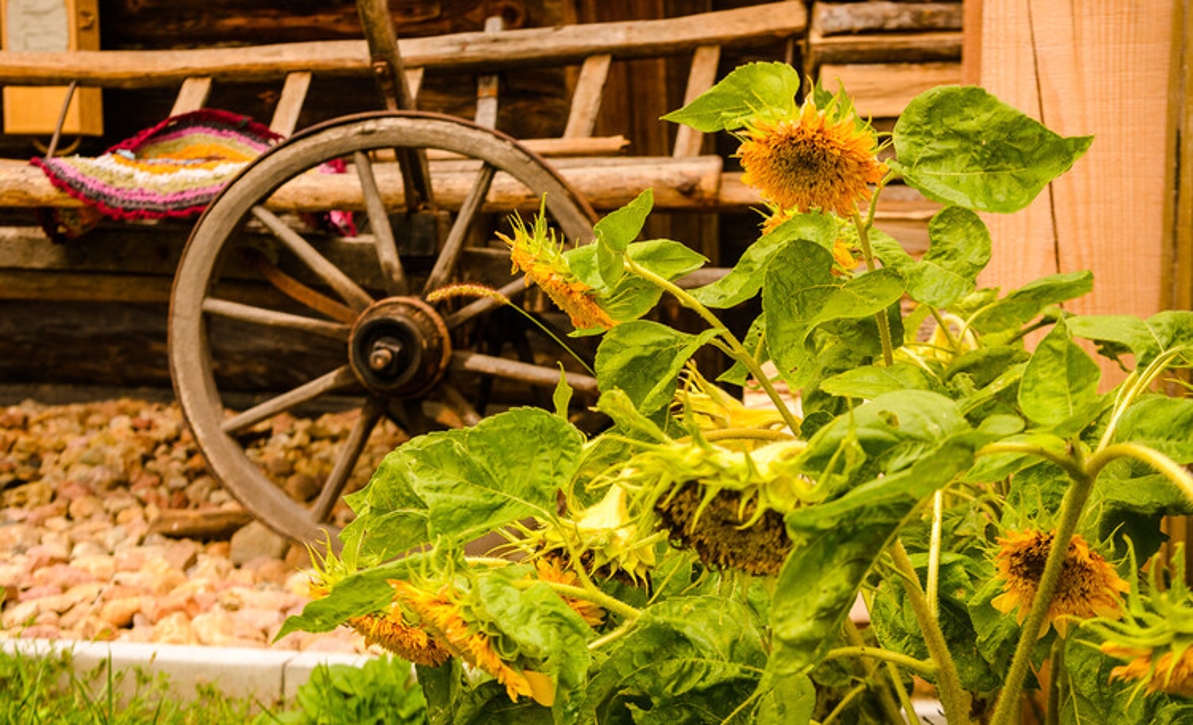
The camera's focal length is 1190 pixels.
The estimated width of the wagon wheel is 0.96m.
Between the striped knitted blanket and the wilted sunflower located at (x=722, y=500), the more distant from the lens is the striped knitted blanket.
The vector from the large green leaf located at (x=466, y=480) to the wilted sunflower located at (x=722, y=500) has a length of 0.20m.
